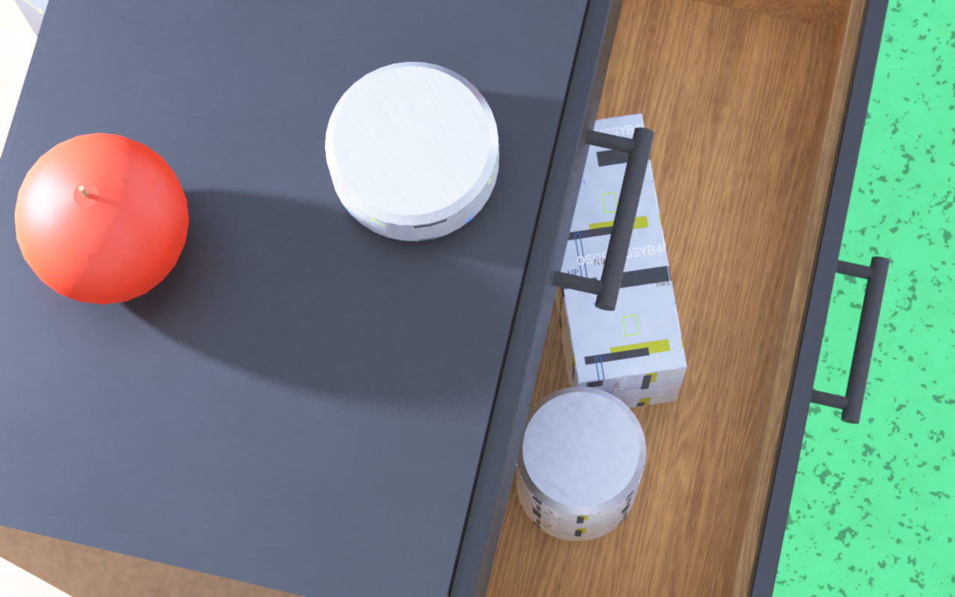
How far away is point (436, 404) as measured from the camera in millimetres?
1008

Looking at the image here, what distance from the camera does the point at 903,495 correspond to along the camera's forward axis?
2.107 meters

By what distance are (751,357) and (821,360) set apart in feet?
2.893

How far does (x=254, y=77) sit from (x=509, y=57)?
0.132 m

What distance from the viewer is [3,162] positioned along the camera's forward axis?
104.7cm

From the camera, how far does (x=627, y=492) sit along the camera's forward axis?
1157 millimetres

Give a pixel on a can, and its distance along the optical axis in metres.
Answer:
[412, 151], 1.006 metres

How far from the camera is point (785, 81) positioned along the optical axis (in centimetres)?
133.2

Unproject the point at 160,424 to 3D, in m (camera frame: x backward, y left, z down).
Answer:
(-1.009, 0.155, 0.062)

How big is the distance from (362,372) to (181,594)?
212mm

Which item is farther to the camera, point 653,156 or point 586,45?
point 653,156

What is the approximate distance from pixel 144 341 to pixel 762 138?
0.477 metres

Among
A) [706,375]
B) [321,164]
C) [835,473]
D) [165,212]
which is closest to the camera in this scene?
[165,212]

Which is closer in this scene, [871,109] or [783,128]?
[783,128]

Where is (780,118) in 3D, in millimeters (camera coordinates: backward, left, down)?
(-1325, -195, -116)

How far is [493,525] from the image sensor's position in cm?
103.6

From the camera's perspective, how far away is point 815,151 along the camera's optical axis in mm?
1272

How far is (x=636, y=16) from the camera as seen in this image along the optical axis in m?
1.346
